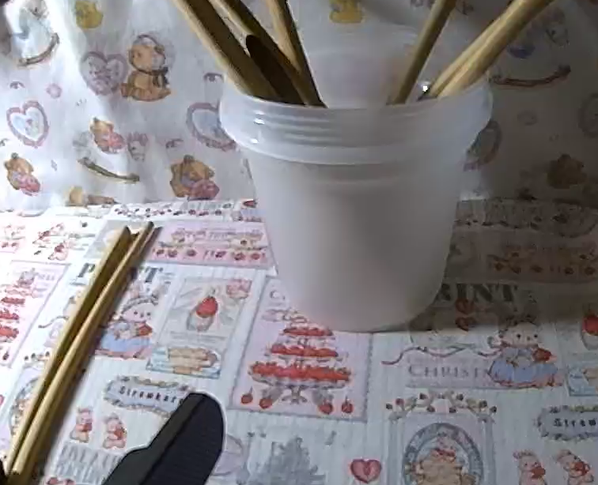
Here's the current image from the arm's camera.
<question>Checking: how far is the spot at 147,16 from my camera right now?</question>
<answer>21.5 centimeters.</answer>
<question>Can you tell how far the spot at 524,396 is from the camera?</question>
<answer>16.3 centimeters or so.</answer>
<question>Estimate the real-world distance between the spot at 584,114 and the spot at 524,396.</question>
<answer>I get 14.8 centimeters.</answer>
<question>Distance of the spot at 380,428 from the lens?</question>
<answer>It's 16.3 centimeters away.</answer>
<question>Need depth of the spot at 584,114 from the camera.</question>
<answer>Roughly 21.0 centimeters from the viewpoint.</answer>
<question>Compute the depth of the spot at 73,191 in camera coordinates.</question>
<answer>29.6 centimeters or so.</answer>
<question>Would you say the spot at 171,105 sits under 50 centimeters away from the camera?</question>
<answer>yes</answer>
